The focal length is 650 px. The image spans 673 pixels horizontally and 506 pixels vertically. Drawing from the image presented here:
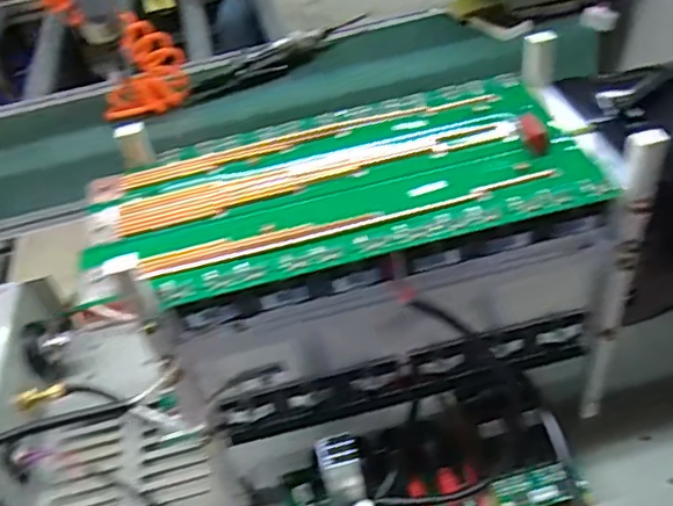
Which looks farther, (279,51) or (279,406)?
(279,51)

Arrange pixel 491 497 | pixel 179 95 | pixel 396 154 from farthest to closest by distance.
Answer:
pixel 179 95 > pixel 491 497 > pixel 396 154

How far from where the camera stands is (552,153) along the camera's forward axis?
0.368 m

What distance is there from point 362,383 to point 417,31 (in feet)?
2.486

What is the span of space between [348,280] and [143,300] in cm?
10.8

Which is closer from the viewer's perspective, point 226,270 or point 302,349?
point 226,270

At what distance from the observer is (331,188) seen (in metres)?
0.369

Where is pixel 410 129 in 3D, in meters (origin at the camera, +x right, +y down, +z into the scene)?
(0.046, -0.078, 0.405)

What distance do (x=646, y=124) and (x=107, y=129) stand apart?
2.577 ft

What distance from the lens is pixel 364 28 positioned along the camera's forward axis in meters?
1.060

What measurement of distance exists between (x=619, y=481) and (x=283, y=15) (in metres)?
0.970

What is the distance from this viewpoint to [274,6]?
1209 mm

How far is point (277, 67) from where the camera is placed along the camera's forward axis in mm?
991

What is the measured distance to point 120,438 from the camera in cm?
54.4

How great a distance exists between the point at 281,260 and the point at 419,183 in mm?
91

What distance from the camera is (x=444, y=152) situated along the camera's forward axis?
0.382 metres

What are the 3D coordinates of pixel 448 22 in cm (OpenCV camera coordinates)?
(17.8, -36.6, 102.6)

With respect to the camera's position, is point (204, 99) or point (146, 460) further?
point (204, 99)

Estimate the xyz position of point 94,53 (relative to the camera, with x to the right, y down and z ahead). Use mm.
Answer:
(-442, -363, 1178)

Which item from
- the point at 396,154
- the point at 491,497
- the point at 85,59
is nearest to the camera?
the point at 396,154

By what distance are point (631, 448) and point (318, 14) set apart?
0.908 meters

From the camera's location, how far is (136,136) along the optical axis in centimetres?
40.6

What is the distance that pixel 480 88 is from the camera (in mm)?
429
